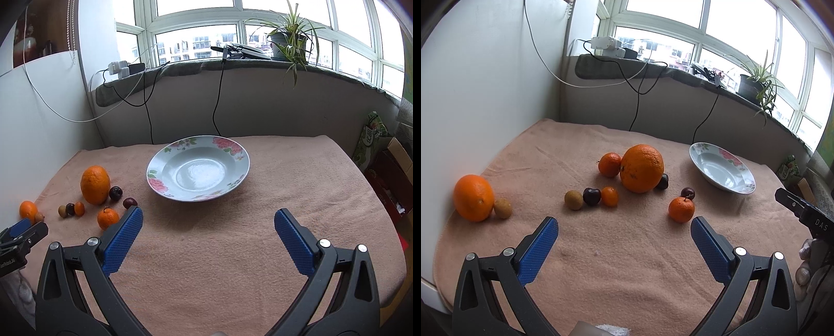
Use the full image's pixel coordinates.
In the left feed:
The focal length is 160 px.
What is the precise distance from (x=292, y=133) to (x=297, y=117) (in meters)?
0.06

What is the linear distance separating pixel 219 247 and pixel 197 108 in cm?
41.2

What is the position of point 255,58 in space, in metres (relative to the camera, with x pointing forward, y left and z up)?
(0.581, -0.216, 0.467)

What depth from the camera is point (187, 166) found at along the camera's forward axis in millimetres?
307

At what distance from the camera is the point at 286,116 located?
0.48 meters

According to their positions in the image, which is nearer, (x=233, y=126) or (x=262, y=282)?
(x=262, y=282)

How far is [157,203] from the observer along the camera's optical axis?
0.801 feet

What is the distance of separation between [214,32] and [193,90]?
35.00 inches

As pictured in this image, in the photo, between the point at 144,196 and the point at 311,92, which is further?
the point at 311,92

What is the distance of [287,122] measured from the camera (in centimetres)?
48.9

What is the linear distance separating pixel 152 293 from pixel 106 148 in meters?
0.43

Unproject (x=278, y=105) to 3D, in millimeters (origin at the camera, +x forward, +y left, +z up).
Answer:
(457, -232, 187)

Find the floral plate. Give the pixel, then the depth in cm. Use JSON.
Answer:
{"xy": [165, 163], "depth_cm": 29.9}

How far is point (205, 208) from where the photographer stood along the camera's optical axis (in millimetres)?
226

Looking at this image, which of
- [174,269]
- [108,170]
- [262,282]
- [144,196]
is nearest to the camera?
[262,282]

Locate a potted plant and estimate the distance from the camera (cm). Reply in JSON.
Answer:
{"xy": [290, 43], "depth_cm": 30.1}

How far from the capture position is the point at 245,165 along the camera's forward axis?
0.827 ft

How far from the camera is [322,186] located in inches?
8.91

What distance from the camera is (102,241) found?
6.2 centimetres
